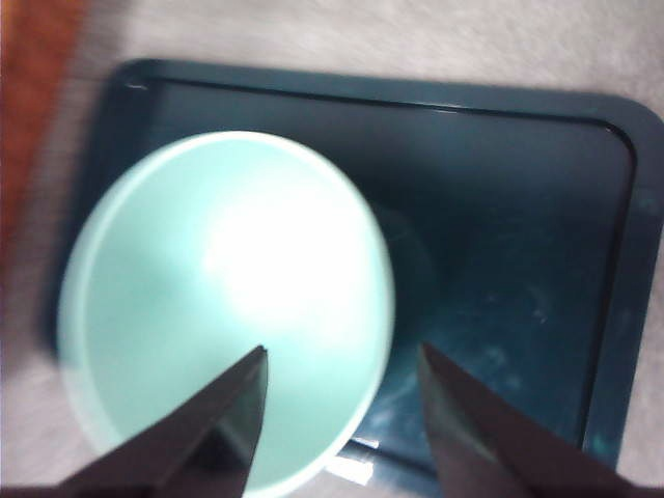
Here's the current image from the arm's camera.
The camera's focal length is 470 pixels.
- In the actual world, the point at (x=132, y=158) is how far from the dark tray at (x=541, y=238)? A rough figure will do. Tell me briefly.
- It comes to 20 centimetres.
- Of the point at (x=132, y=158) and the point at (x=349, y=260), which has the smaller depth? Tell me briefly.
- It looks like the point at (x=349, y=260) is nearer.
- Distance, the point at (x=349, y=260) to the point at (x=165, y=237)? A rough figure will do. Tell me briefly.
- Somewhere around 8 centimetres.
- At what distance from the camera does the dark tray at (x=541, y=238) appear? A rough figure will do. Tell me briefly.
- Estimated at 18 centimetres.
